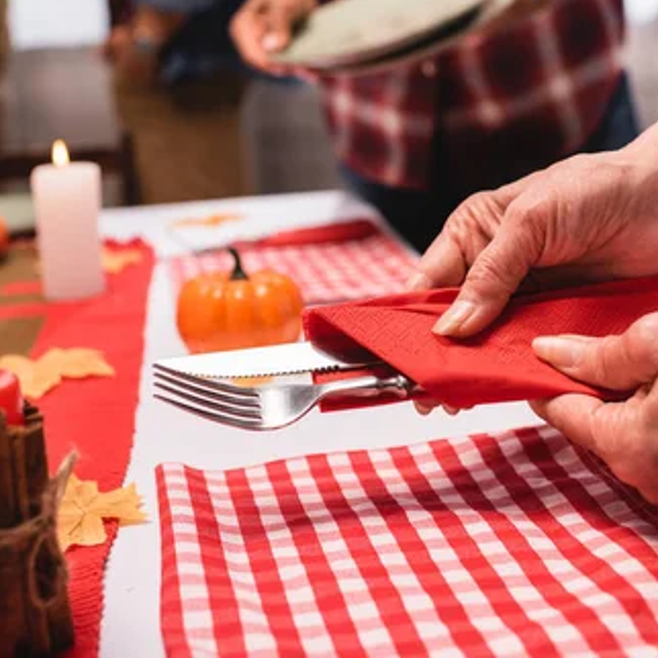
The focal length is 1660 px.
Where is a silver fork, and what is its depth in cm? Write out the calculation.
Position in the image: (262, 397)
Edge pixels: (158, 399), (413, 389)
Apparent size = √((413 − 158)² + (399 − 389)²) = 255 px
Real size ≈ 13.8 cm
Depth = focal length × real size ÷ apparent size = 1660 × 13.8 ÷ 255 = 89.8 cm
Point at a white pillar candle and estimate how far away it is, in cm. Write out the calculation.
Position in the image: (68, 227)
Edge pixels: (60, 142), (72, 299)
Apparent size = √((72 − 60)² + (299 − 142)²) = 157 px
Real size ≈ 12.6 cm
Depth = focal length × real size ÷ apparent size = 1660 × 12.6 ÷ 157 = 133.2 cm
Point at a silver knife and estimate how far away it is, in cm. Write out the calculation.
Position in the image: (264, 362)
Edge pixels: (156, 366), (377, 358)
Apparent size = √((377 − 156)² + (366 − 358)²) = 221 px
Real size ≈ 12.5 cm
Depth = focal length × real size ÷ apparent size = 1660 × 12.5 ÷ 221 = 93.9 cm
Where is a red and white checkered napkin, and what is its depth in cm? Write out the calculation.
Position in the image: (319, 268)
Edge pixels: (172, 264), (413, 268)
Apparent size = √((413 − 172)² + (268 − 264)²) = 241 px
Real size ≈ 19.9 cm
Depth = focal length × real size ÷ apparent size = 1660 × 19.9 ÷ 241 = 137.1 cm
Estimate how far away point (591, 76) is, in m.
1.621
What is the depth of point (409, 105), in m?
1.636
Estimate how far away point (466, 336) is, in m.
0.937
